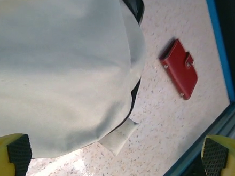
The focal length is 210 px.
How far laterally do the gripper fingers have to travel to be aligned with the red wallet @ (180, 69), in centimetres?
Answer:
right: 12.7 centimetres
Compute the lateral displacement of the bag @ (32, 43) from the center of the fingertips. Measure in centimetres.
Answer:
left: 7.8 centimetres
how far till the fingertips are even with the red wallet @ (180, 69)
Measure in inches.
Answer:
approx. 11.7 inches
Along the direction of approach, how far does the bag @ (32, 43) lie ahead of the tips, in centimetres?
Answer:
approx. 11.6 centimetres
